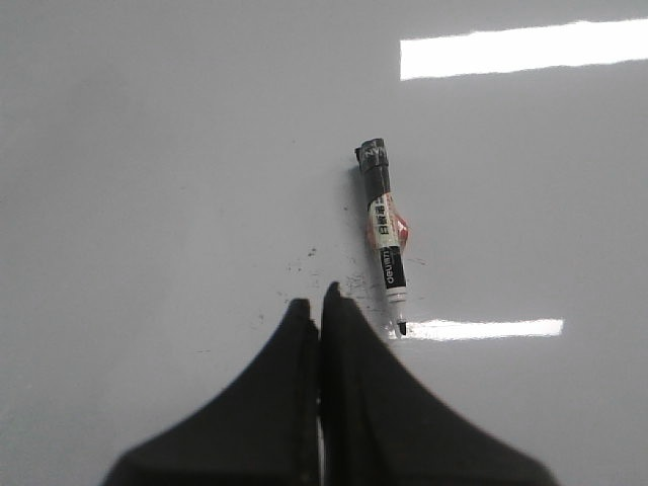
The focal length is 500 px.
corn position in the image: Corn not found.
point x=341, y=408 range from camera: 83 mm.
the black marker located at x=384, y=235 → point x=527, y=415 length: 149 mm.
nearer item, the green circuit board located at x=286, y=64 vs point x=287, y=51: No green circuit board visible.
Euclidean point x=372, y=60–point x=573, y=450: 314 mm.
